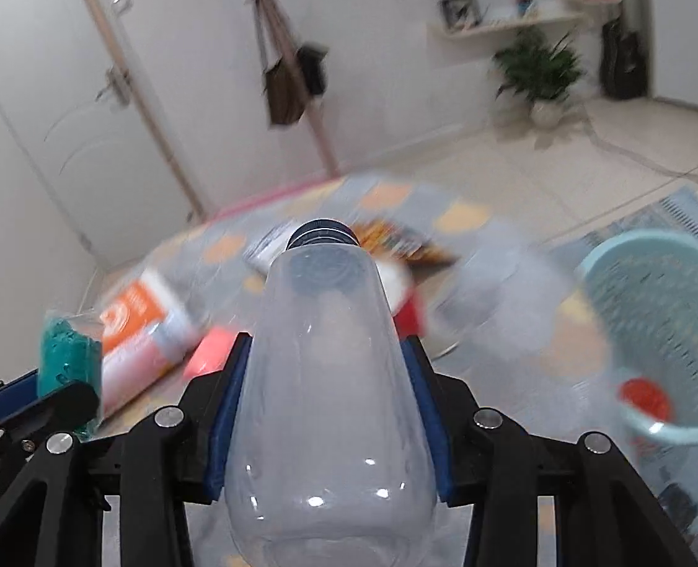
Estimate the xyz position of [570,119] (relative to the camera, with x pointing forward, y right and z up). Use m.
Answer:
(1.744, 1.265, 0.892)

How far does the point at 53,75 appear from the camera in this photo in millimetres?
1184

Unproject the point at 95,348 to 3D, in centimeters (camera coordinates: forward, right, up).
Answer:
(13.4, -10.6, -3.0)

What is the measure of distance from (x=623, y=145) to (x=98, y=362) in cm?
213.4

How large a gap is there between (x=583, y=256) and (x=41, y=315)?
2121 millimetres

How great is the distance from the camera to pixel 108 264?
195.0cm

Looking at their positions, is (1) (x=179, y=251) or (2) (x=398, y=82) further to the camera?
(2) (x=398, y=82)

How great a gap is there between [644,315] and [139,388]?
0.623 meters

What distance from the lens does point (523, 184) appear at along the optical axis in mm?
1493

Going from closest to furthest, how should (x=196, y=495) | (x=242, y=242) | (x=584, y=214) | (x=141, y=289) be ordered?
(x=196, y=495), (x=141, y=289), (x=242, y=242), (x=584, y=214)

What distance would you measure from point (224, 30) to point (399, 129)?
982mm

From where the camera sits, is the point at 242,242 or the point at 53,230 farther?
the point at 53,230

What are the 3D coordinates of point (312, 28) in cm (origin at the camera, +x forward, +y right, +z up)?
(139.8, -14.9, 110.9)

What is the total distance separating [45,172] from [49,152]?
125 millimetres

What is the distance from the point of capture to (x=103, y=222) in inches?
69.52

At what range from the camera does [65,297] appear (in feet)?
5.292

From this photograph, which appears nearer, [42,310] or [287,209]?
[287,209]

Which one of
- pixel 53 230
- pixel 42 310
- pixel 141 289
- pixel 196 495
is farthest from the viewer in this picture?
pixel 53 230

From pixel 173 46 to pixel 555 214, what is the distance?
1.760m

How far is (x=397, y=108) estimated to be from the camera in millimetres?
1727

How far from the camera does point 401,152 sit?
74.31 inches

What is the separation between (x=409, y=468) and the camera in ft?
0.226

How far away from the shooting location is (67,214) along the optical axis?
5.496ft
